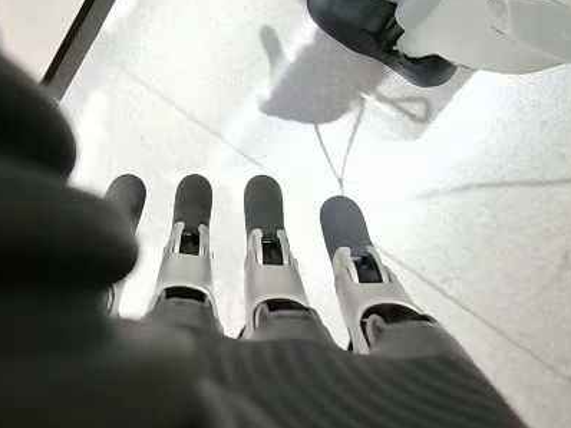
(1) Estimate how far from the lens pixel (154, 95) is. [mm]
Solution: The range from the camera to pixel (154, 95) is 565 mm.
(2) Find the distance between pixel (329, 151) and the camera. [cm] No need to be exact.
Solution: From where the picture was taken, pixel (329, 151) is about 57 cm away.
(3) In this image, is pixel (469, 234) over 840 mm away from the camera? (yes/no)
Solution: No
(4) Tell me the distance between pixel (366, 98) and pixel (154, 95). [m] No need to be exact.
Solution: Between pixel (366, 98) and pixel (154, 95), the distance is 0.28 m.
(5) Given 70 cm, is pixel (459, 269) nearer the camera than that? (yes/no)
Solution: Yes
